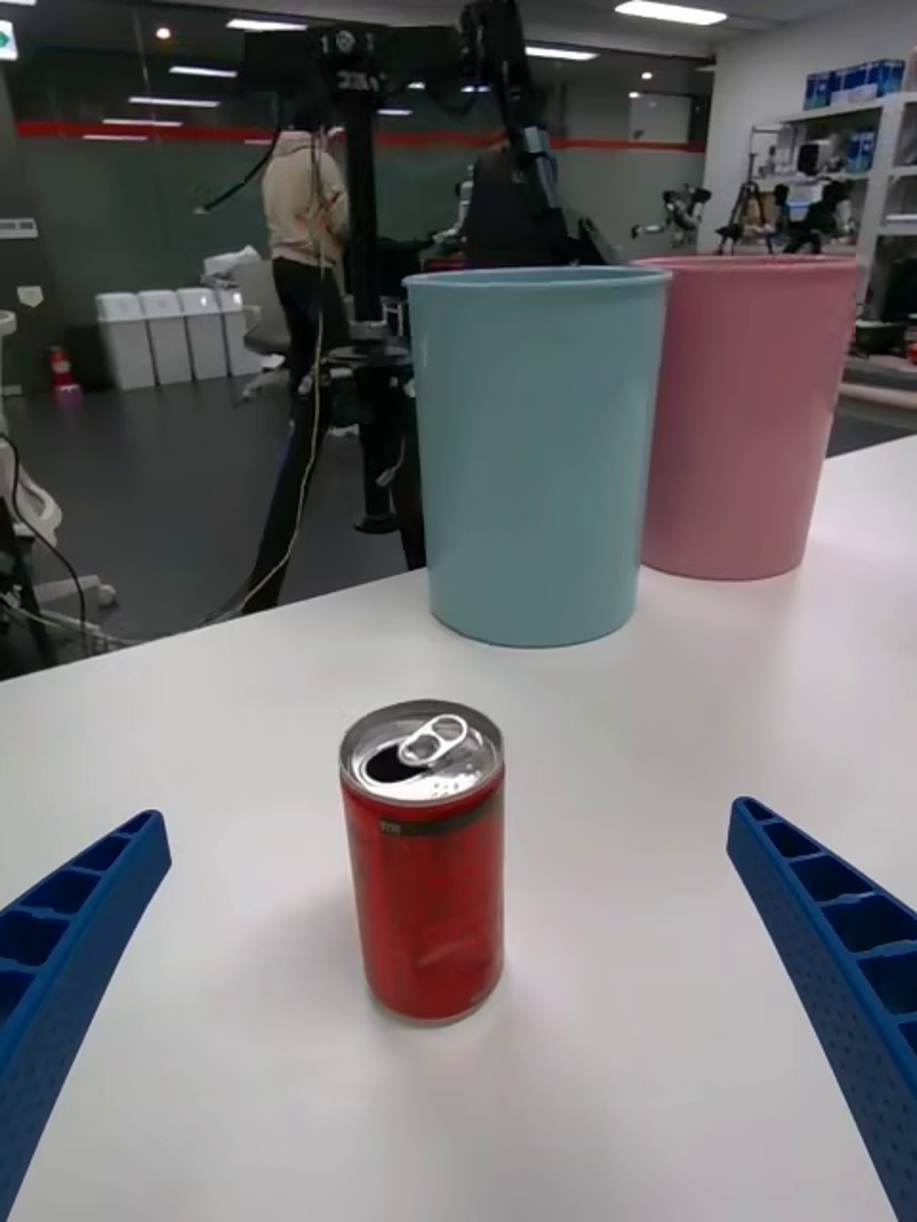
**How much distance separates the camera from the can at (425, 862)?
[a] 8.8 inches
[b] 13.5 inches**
[a] 8.8 inches

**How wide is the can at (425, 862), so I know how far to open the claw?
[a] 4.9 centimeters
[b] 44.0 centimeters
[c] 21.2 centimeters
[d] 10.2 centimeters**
[a] 4.9 centimeters

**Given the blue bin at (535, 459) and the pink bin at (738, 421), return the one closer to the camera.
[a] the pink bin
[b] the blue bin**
[b] the blue bin

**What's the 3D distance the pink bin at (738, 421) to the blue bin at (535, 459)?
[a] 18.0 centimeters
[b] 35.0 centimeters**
[a] 18.0 centimeters

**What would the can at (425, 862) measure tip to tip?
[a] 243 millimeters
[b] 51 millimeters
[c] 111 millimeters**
[c] 111 millimeters

